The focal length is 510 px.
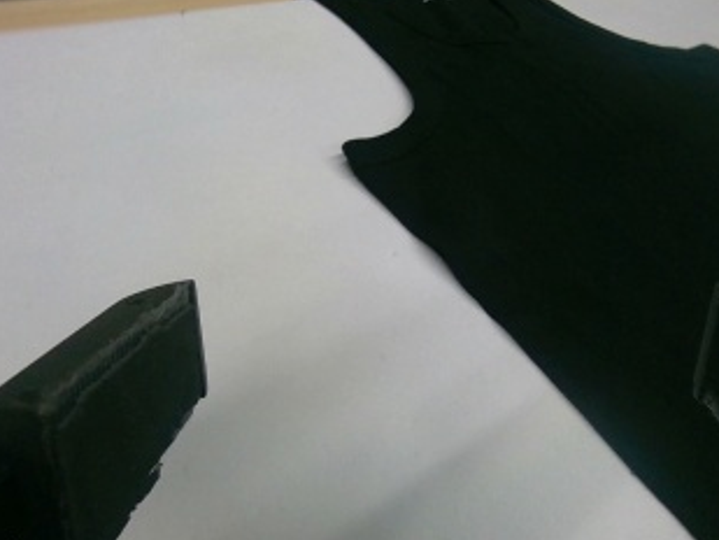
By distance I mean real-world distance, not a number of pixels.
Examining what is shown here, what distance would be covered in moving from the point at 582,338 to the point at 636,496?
61 millimetres

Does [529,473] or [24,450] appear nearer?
[24,450]

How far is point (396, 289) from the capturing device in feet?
0.686

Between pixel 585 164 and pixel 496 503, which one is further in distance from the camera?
pixel 585 164

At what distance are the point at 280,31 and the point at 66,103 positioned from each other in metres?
0.148

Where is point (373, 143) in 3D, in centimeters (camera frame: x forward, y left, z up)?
(26.9, -0.8, 6.8)

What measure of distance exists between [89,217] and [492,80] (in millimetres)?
254

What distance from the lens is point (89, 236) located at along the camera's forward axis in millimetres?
213

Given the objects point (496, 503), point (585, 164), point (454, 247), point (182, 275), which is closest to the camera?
point (496, 503)

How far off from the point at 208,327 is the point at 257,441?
0.159 feet

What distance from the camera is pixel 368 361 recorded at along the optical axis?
0.610ft

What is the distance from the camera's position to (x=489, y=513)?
15.4cm

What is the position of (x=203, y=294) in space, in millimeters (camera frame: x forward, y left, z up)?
(199, 59, -9)

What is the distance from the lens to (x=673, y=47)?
1.316ft

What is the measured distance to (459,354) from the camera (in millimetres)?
191

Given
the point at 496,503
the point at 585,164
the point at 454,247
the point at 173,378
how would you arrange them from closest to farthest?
the point at 173,378 → the point at 496,503 → the point at 454,247 → the point at 585,164

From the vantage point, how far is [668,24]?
45.7 cm

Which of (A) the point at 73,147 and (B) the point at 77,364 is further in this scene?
(A) the point at 73,147

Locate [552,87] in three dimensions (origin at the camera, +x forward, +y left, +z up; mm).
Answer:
(335, -133, 126)

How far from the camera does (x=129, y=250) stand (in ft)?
0.690

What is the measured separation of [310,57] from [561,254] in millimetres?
209

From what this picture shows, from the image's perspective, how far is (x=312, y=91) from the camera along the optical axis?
30.4 cm

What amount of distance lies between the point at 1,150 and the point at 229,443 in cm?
18.3
